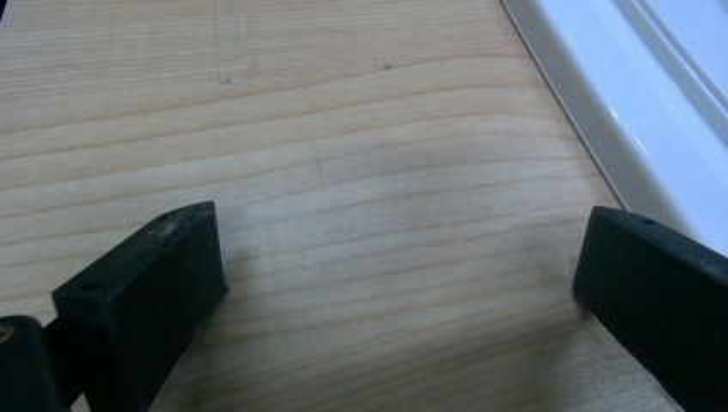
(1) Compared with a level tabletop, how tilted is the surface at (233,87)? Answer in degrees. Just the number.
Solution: 0
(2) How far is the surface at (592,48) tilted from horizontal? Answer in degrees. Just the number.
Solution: 5
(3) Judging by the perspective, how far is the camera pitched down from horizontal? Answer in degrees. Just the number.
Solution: 65
